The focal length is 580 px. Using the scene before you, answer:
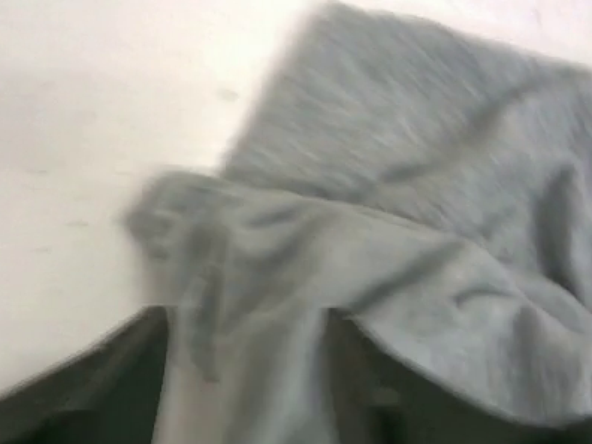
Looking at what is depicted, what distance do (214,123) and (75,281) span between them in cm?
8.2

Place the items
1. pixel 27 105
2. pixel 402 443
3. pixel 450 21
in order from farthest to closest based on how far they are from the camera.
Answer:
pixel 450 21, pixel 27 105, pixel 402 443

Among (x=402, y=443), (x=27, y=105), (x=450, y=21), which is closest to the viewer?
(x=402, y=443)

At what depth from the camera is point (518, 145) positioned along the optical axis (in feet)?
0.875

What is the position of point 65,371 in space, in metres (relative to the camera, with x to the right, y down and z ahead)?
(-0.039, 0.025, 0.096)

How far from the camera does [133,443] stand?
0.107 metres

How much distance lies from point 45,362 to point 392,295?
13.7 centimetres

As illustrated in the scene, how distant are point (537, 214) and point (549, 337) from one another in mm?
54

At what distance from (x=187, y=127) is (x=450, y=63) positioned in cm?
12.0

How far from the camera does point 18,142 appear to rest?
0.216 metres

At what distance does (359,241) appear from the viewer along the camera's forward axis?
23.7 cm

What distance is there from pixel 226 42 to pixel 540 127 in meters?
0.145

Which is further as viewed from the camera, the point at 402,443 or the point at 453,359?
the point at 453,359

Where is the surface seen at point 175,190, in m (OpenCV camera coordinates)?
(-0.047, -0.012, 0.227)

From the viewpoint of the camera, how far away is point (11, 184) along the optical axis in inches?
8.36

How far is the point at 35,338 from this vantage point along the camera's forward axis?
206 millimetres

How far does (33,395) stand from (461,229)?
0.665 feet

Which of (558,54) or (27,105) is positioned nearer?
(27,105)

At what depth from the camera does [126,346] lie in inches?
4.34

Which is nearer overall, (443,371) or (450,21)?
(443,371)

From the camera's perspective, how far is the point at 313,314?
0.753ft

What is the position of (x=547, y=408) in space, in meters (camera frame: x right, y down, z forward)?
(0.109, 0.081, 0.253)

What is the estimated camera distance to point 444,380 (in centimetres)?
24.1
